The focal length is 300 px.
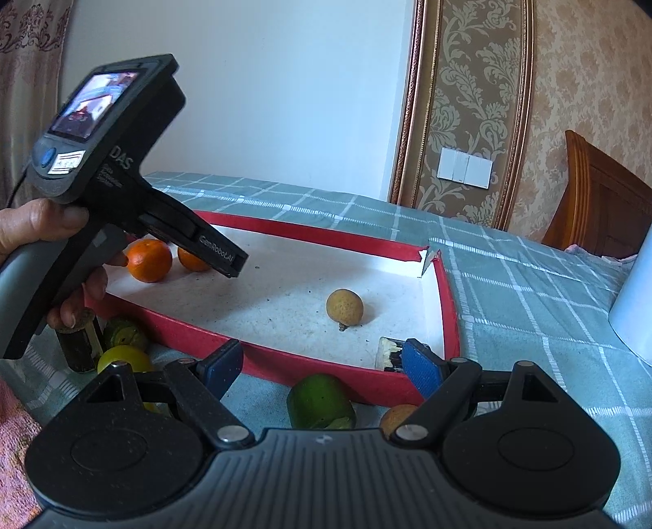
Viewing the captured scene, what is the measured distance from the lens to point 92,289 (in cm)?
14.7

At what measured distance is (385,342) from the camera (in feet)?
0.578

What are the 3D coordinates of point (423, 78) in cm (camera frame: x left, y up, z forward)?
(-26.7, 51.7, 66.4)

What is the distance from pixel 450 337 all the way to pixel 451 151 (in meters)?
0.738

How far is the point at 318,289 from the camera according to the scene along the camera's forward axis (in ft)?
0.933

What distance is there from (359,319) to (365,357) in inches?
1.35

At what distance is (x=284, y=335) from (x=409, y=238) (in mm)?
292

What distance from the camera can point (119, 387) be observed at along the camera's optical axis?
2.81 inches

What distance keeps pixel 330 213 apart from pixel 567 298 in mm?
403

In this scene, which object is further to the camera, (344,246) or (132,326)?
(344,246)

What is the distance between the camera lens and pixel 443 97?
69.2 cm

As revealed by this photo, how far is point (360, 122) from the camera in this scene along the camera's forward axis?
810 millimetres

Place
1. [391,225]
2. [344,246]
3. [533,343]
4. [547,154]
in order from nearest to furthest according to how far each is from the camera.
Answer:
[533,343]
[344,246]
[391,225]
[547,154]

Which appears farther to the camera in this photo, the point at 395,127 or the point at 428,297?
the point at 395,127

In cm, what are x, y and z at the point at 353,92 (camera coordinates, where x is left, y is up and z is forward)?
(-8.8, 51.7, 77.1)

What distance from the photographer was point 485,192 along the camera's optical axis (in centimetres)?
81.3

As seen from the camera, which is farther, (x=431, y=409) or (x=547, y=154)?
(x=547, y=154)

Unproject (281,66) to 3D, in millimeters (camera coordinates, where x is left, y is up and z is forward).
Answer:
(121, 594, 734)

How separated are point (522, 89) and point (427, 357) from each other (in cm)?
99.1

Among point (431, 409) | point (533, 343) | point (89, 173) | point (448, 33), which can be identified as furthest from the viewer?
point (448, 33)

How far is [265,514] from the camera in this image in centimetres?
3.5

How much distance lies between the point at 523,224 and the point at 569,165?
293 mm

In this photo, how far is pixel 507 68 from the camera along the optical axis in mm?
633
